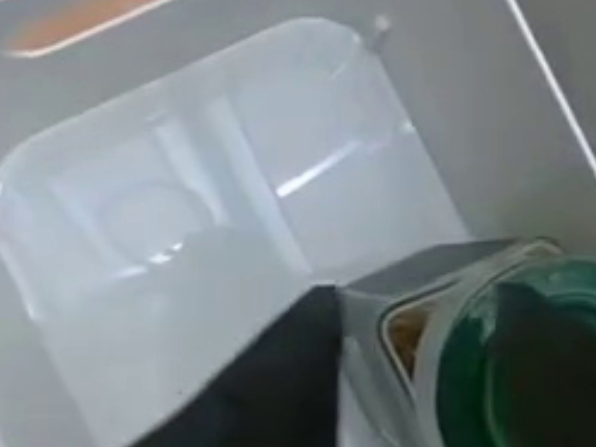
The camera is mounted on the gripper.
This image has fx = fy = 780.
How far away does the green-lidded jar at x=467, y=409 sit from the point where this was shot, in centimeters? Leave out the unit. 12.7
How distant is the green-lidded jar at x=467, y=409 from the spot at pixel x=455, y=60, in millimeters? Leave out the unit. 94
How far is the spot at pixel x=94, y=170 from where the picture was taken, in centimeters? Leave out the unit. 22.4
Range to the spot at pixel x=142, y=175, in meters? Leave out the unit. 0.225
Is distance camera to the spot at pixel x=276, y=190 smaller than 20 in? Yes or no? yes
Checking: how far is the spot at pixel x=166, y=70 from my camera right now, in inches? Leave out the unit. 8.9
